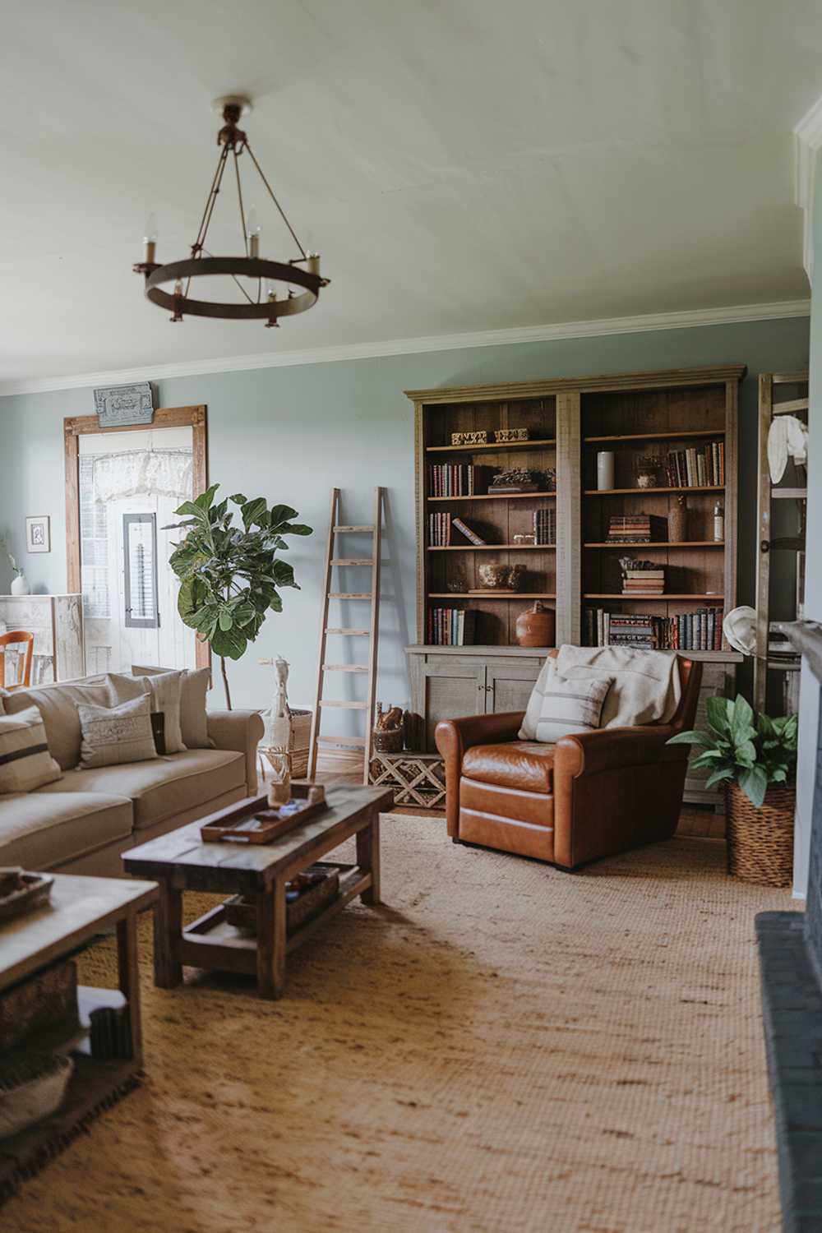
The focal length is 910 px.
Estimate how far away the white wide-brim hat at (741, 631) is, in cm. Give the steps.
Opposite edges: (745, 605), (745, 656)
Real size ≈ 25.8 cm
Size in pixels = 656 − 605 = 51 px
Distance from the camera = focal length × real size / size in pixels = 910 × 25.8 / 51 = 460.4 cm
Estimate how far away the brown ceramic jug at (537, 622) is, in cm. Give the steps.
Opposite edges: (536, 602), (536, 648)
Real size ≈ 28.0 cm
Size in pixels = 648 − 602 = 46 px
Distance from the camera = focal length × real size / size in pixels = 910 × 28.0 / 46 = 553.9 cm
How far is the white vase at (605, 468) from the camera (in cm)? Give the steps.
Opposite edges: (605, 450), (605, 491)
Real size ≈ 24.4 cm
Size in pixels = 491 − 450 = 41 px
Distance from the camera = focal length × real size / size in pixels = 910 × 24.4 / 41 = 541.6 cm
